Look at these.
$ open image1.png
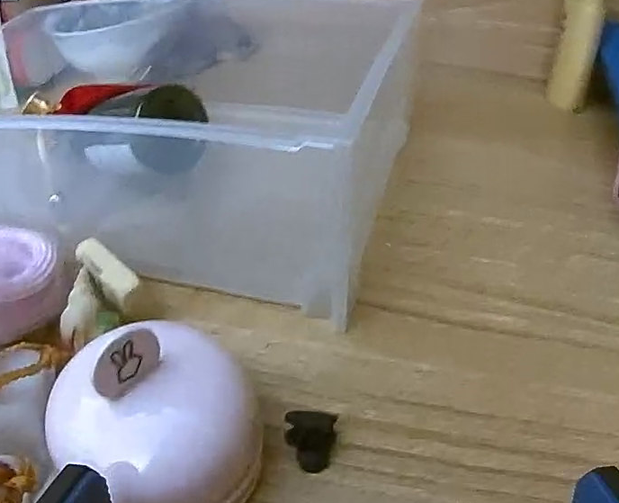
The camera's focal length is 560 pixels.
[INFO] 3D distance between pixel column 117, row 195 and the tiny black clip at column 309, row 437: 11 centimeters
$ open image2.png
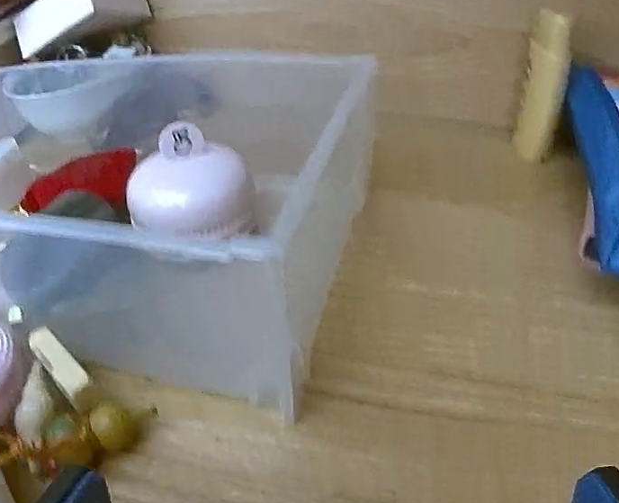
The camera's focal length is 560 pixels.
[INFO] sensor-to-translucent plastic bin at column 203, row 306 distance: 17 centimeters
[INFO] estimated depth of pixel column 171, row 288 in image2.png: 17 centimeters
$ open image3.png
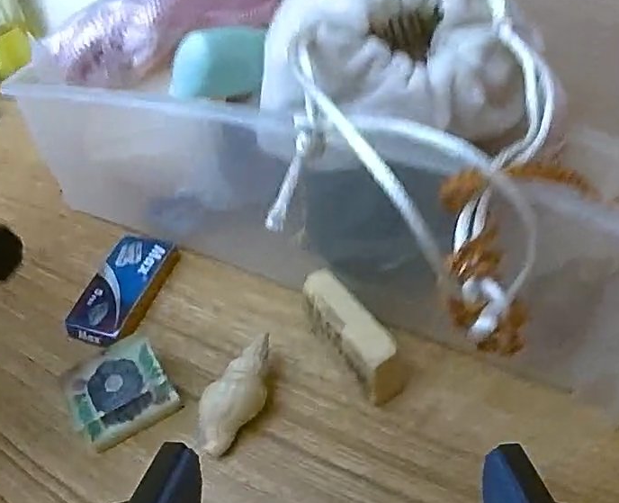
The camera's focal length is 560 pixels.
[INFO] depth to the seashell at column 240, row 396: 16 centimeters
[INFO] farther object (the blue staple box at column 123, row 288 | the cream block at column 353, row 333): the blue staple box
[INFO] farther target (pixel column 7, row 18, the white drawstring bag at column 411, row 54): pixel column 7, row 18
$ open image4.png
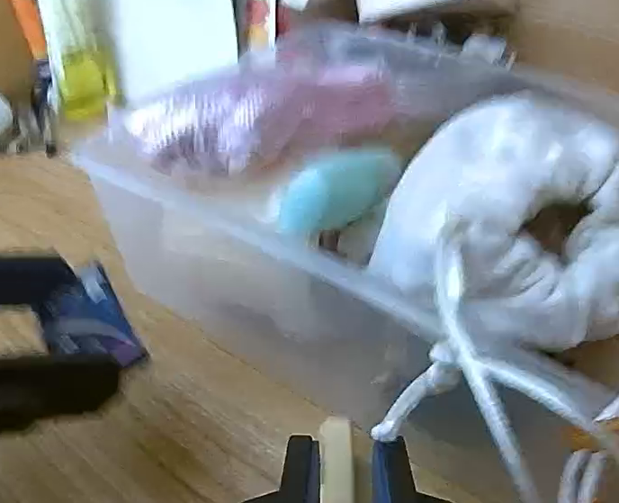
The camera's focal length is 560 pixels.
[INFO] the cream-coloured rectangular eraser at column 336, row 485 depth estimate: 15 centimeters
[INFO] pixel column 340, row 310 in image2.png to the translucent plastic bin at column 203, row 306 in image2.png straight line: 9 centimeters
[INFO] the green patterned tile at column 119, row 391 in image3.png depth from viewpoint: 16 centimeters
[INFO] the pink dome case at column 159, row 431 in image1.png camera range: 13 centimeters
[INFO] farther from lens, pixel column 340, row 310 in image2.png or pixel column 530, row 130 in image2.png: pixel column 530, row 130 in image2.png
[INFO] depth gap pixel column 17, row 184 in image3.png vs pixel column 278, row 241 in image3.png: 10 centimeters
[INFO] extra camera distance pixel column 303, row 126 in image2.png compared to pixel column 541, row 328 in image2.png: 7 centimeters
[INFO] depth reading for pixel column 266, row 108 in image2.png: 30 centimeters
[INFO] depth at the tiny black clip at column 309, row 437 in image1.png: 16 centimeters
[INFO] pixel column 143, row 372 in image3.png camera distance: 17 centimeters
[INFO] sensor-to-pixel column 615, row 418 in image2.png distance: 19 centimeters
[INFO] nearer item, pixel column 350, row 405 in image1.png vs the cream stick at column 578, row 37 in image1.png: pixel column 350, row 405 in image1.png
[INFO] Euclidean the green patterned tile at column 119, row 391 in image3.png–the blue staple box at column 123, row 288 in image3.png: 5 centimeters
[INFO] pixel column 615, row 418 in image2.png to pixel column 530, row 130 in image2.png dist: 21 centimeters
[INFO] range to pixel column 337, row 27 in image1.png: 29 centimeters
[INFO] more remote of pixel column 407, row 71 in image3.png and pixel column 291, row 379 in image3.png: pixel column 291, row 379 in image3.png
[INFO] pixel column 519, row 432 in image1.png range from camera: 17 centimeters
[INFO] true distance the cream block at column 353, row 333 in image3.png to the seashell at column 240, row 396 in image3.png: 4 centimeters
